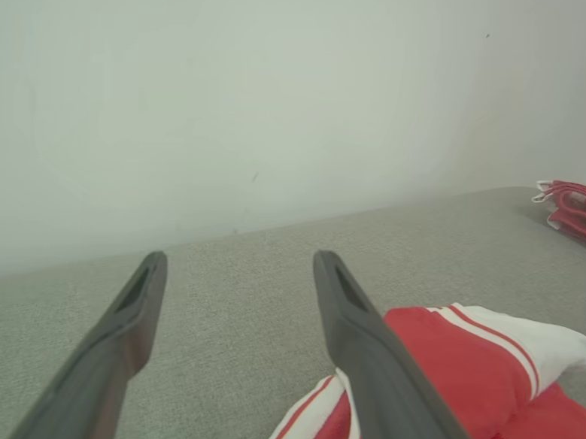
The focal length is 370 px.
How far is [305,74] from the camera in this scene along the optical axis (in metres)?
0.531

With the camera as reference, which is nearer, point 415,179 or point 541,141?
point 415,179

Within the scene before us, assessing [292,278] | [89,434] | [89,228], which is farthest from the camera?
[89,228]

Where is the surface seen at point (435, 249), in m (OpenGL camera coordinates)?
(0.157, -0.035, -0.428)

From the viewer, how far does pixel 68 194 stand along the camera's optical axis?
1.438 ft

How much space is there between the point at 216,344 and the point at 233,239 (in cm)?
16.7

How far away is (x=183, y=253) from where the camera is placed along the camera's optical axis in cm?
36.6

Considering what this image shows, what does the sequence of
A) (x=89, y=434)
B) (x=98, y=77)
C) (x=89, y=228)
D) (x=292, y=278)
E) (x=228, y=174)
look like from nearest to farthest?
1. (x=89, y=434)
2. (x=292, y=278)
3. (x=98, y=77)
4. (x=89, y=228)
5. (x=228, y=174)

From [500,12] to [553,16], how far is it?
12.9cm

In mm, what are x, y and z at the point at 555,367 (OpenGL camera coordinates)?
(159, -90, -232)

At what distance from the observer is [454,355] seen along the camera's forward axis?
21.9cm

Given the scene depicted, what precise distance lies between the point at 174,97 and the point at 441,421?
0.470 m

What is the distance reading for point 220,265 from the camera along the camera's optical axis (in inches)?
13.94

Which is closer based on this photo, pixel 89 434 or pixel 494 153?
pixel 89 434

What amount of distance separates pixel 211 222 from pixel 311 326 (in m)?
0.316

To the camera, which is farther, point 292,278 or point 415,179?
point 415,179

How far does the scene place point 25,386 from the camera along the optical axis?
0.675 ft

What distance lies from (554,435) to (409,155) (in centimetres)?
54.8

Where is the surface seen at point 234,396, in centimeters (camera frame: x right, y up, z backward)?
(-3.7, -11.7, -22.6)

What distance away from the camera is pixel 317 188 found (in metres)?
0.630

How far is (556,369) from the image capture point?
0.233 meters

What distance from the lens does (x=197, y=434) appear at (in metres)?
0.201

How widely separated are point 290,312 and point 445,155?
1.803ft
